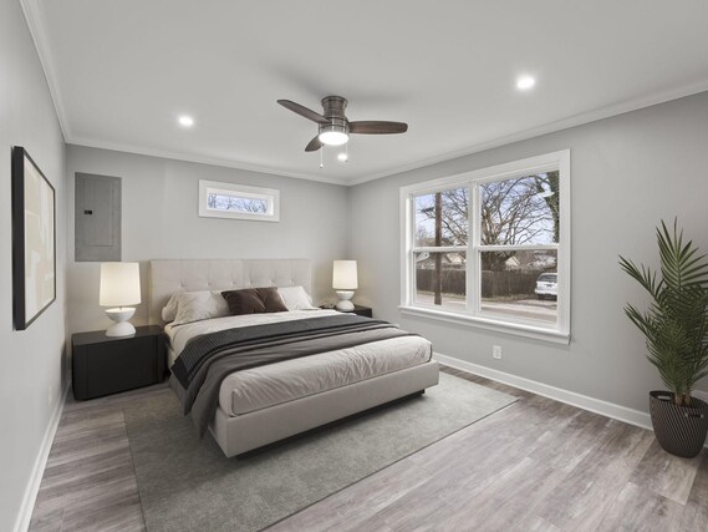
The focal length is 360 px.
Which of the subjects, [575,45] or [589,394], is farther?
[589,394]

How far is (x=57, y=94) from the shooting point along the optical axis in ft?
8.70

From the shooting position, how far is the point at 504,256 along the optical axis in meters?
3.94

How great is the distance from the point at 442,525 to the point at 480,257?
2.92m

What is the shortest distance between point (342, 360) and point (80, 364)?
238cm

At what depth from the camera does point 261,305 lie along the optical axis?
4.20 metres

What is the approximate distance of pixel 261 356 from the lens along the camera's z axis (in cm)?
259

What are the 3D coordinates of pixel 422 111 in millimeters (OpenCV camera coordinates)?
(578, -1312, 3067)

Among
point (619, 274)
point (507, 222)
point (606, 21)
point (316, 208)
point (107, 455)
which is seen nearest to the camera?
point (606, 21)

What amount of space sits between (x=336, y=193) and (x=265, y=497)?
174 inches

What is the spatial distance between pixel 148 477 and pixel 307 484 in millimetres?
954

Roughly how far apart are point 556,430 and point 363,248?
345cm

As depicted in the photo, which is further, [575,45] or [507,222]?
[507,222]

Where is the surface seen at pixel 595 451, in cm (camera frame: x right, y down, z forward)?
(166, 128, 250)

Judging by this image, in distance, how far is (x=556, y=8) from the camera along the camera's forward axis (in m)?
1.83

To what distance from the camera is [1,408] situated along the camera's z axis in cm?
137

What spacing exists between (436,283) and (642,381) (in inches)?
90.0

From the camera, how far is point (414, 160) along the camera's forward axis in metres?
4.53

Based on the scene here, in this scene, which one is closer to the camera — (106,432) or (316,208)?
(106,432)

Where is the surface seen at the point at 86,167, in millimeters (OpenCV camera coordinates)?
(-2801, -1027, 3700)

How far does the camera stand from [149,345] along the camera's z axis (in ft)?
11.5

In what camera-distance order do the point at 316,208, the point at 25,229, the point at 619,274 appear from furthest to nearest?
1. the point at 316,208
2. the point at 619,274
3. the point at 25,229

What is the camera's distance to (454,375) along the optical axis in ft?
13.1
